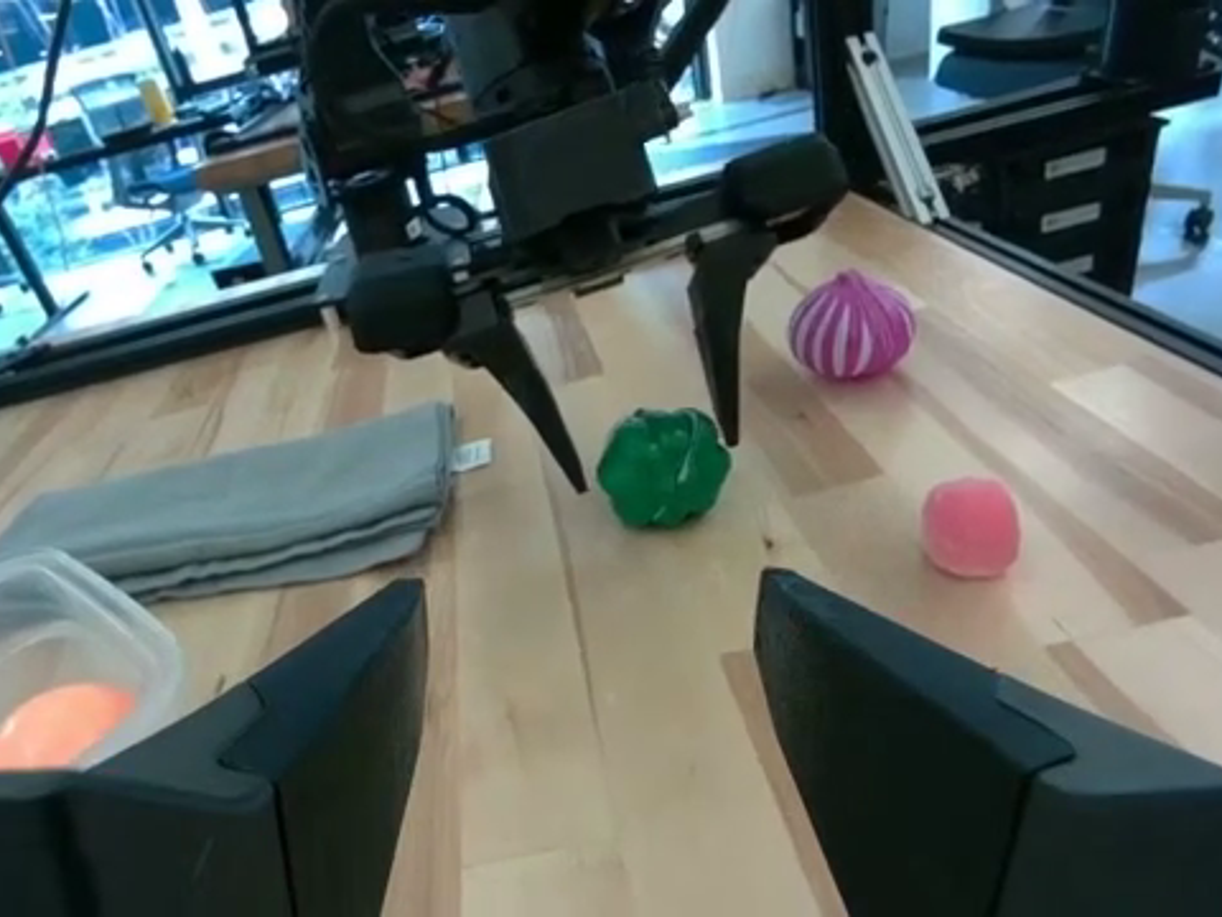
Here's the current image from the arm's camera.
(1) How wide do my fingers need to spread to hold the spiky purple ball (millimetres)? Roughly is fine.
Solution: 53 mm
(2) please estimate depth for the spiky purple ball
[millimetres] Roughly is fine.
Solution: 376 mm
